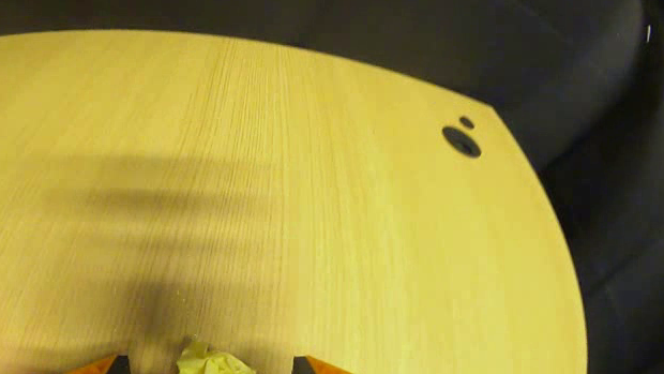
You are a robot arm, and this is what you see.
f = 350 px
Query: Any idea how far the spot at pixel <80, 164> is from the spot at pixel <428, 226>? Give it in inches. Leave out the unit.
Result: 10.7
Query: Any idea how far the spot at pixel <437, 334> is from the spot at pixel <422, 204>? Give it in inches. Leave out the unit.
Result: 4.8
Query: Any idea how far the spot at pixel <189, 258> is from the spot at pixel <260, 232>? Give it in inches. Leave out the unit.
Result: 2.0
